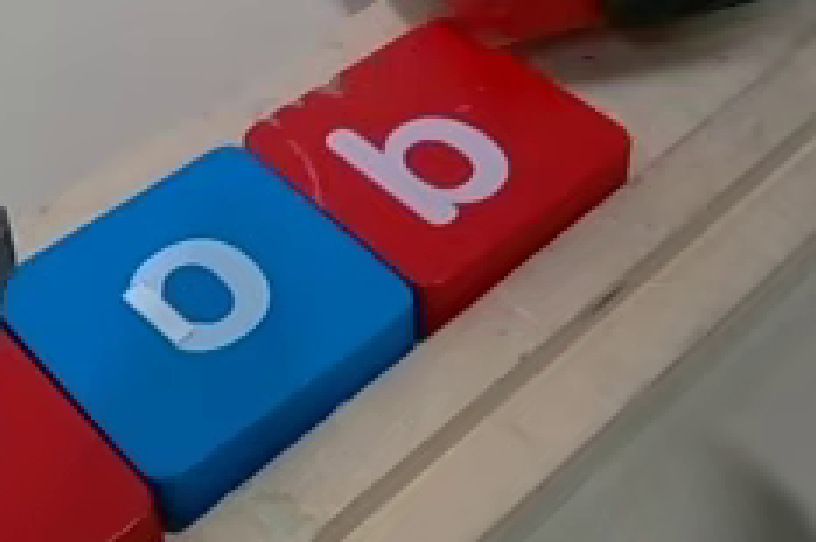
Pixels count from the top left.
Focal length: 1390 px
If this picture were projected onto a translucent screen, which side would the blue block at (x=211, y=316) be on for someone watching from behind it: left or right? right
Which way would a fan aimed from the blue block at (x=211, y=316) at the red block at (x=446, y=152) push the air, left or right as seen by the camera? right
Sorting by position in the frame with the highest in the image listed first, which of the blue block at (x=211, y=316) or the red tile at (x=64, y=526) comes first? the blue block
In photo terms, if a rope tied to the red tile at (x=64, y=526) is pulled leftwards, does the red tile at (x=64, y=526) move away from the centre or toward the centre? away from the centre
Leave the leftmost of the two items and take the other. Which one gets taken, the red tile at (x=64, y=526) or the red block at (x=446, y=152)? the red block
